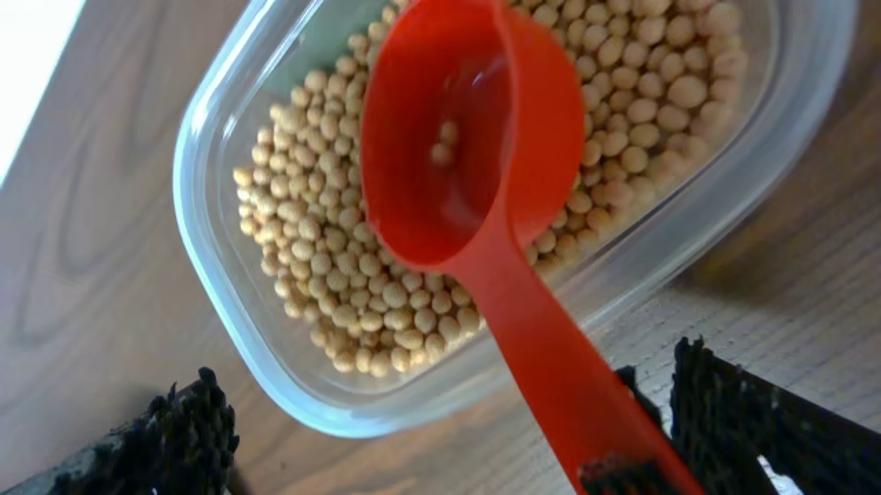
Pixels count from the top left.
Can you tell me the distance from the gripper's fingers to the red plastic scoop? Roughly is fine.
89 mm.
